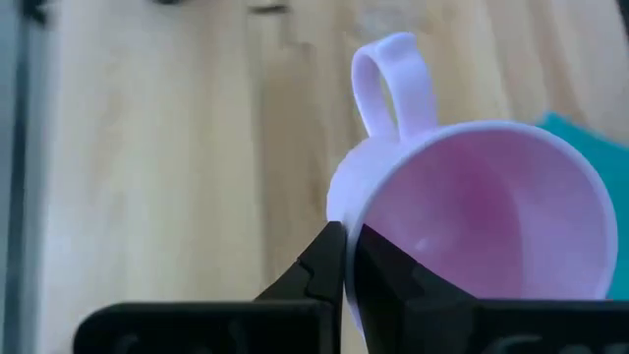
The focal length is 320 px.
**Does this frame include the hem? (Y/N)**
N.

**In this picture, how far from the camera is pixel <509, 280> (metres)? Answer in a sentence.**
From the viewpoint of this photo, pixel <509, 280> is 0.136 m away.

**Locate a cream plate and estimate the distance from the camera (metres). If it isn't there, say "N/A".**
N/A

**Need depth of pixel <517, 67> from the camera. Give it in metres. Answer in a sentence.**
Pixel <517, 67> sits 0.404 m from the camera.

**Less than 0.2 m from the camera: is that where the handle is? (Y/N)
If it isn't there, say "N/A".**
Y.

